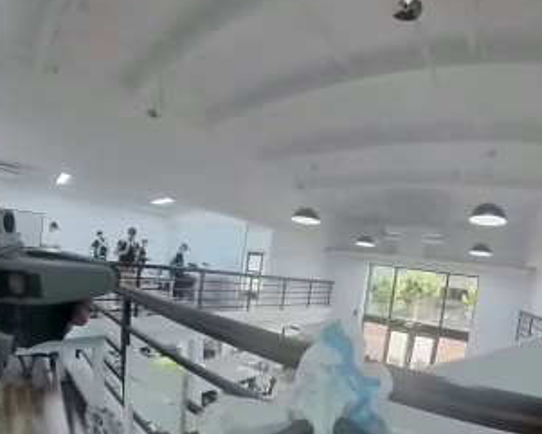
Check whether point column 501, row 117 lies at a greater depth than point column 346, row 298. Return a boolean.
false
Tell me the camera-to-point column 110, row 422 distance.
121 cm
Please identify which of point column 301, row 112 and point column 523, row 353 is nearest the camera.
point column 523, row 353
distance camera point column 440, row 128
396 cm
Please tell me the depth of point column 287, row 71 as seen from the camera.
383 cm
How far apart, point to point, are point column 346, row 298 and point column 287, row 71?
603 cm
